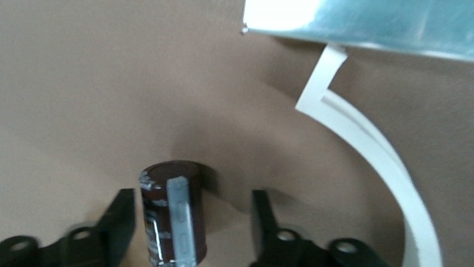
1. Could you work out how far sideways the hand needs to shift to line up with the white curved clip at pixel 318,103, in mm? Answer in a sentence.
Measured sideways from the fingers, the position of the white curved clip at pixel 318,103 is 50mm right.
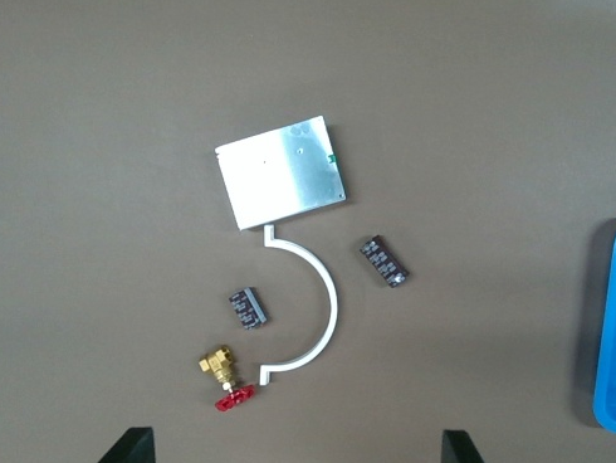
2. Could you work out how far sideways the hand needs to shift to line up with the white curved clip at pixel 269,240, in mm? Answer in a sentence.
Measured sideways from the fingers, the position of the white curved clip at pixel 269,240 is 60mm left.
